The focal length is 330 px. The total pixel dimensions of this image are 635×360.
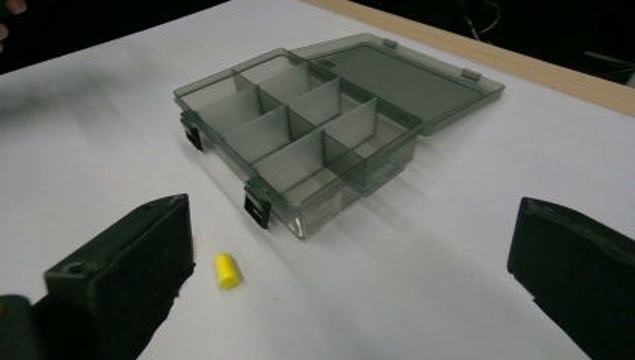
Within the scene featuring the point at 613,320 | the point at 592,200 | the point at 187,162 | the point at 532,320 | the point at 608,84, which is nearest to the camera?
the point at 613,320

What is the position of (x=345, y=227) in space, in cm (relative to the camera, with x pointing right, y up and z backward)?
(2.1, -3.5, -24.1)

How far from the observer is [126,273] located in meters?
0.061

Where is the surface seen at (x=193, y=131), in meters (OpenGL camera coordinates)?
(-0.111, 0.044, -0.292)

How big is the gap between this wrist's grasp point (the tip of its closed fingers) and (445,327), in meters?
0.125

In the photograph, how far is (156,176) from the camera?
0.977 feet

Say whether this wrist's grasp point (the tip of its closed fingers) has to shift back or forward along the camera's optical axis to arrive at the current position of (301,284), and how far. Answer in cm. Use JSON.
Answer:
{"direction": "forward", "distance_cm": 10.1}

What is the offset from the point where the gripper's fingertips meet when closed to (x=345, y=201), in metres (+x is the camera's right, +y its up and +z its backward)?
(0.012, -0.010, -0.130)

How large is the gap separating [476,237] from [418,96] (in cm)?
17.2

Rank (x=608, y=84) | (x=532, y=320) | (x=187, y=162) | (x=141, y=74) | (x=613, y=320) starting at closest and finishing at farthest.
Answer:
(x=613, y=320), (x=532, y=320), (x=187, y=162), (x=608, y=84), (x=141, y=74)

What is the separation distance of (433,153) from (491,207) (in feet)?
0.224

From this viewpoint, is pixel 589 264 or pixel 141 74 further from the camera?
pixel 141 74

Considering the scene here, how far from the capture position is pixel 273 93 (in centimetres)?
32.9

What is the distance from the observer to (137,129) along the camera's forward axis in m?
0.352

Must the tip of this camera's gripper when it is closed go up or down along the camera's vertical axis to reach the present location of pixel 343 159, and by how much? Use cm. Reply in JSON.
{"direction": "up", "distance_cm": 2.2}

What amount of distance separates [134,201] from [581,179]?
1.185 ft

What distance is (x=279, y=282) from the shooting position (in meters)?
0.215

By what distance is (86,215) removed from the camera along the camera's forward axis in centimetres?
27.2

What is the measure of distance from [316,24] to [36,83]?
0.410 meters

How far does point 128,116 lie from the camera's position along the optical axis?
14.66 inches

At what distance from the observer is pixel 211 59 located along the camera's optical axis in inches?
17.89

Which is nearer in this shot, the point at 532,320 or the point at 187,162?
the point at 532,320

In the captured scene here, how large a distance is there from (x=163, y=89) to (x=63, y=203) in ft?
0.605

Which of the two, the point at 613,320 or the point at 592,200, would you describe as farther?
the point at 592,200

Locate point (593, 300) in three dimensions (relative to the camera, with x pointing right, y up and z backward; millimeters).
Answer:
(55, -24, -65)

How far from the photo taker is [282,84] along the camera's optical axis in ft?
1.082

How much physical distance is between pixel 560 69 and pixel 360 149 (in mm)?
280
